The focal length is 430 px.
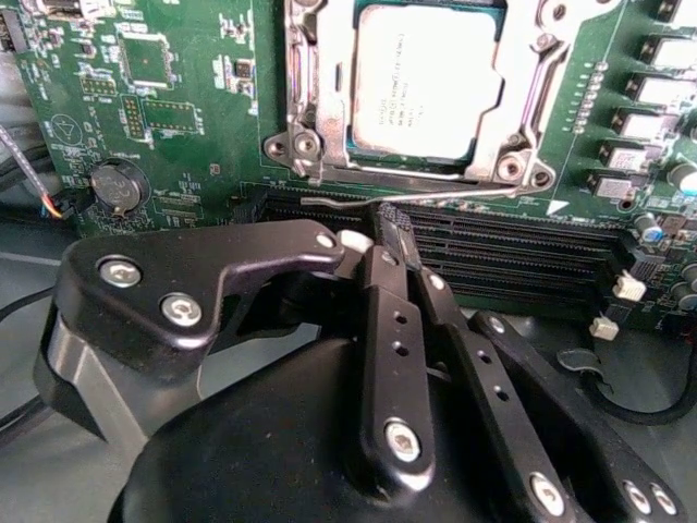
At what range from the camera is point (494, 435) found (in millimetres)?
74

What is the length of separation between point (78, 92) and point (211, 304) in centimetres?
12.9

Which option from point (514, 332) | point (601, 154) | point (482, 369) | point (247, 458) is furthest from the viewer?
point (601, 154)

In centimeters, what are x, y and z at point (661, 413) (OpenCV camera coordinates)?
(10.7, 5.3, 14.5)

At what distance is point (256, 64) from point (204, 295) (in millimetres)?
95

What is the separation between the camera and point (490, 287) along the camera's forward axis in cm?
17.4

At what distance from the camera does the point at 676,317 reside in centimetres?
17.3

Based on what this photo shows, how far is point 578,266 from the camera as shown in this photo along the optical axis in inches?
6.41

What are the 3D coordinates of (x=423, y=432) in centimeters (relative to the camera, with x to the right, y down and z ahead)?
(1.2, 2.7, 6.7)

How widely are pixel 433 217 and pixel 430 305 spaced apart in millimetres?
52

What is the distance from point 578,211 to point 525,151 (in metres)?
0.035

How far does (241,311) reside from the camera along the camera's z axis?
0.340 ft

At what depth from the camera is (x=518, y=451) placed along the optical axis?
0.072 m

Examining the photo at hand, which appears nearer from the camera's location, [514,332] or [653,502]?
[653,502]

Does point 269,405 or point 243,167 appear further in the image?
point 243,167

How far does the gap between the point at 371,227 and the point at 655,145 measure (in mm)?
94

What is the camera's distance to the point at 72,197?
176mm

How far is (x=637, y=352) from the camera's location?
173 mm

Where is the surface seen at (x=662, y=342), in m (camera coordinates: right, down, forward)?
(0.131, 0.035, 0.177)

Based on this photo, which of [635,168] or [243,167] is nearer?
[635,168]

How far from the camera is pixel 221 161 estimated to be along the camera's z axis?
0.163m

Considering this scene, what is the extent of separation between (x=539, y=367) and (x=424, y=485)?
5.8cm

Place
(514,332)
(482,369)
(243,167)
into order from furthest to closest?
(243,167) → (514,332) → (482,369)
